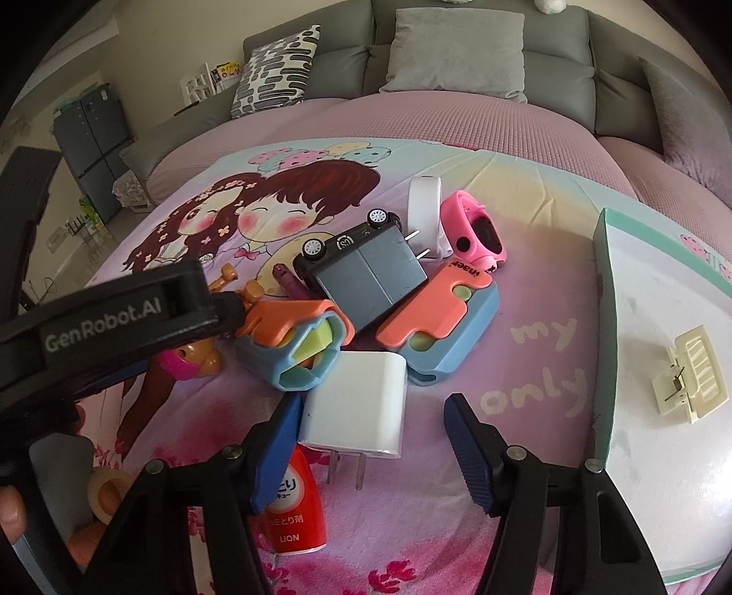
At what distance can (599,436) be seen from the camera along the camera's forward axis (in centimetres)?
8.0

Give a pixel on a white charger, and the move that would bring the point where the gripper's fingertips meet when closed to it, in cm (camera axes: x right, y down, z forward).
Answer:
(354, 409), offset (-0.7, -0.3, -2.5)

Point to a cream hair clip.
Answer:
(689, 377)

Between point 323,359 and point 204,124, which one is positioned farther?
point 204,124

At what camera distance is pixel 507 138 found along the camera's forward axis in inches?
12.42

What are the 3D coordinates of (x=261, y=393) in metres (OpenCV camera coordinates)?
(-0.059, 0.037, 0.139)

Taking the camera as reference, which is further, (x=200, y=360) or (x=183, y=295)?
(x=200, y=360)

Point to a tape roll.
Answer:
[107, 492]

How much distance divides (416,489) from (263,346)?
0.294 ft

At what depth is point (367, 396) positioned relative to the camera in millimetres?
107

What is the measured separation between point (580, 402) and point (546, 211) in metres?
0.162

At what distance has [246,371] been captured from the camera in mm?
148

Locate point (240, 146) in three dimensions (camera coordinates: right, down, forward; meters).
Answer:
(-0.334, -0.452, 0.558)

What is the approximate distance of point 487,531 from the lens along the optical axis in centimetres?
8.6

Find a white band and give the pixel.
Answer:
[422,206]

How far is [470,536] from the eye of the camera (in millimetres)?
86

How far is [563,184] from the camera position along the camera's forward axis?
0.214 m

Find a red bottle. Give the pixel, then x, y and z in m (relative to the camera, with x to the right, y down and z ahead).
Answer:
[295,503], at (-0.029, 0.070, 0.090)

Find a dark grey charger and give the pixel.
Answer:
[373,274]

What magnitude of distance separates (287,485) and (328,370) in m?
0.051

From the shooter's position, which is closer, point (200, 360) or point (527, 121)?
point (200, 360)

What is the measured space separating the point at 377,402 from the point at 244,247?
0.186 metres

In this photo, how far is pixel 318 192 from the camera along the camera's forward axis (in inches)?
9.53
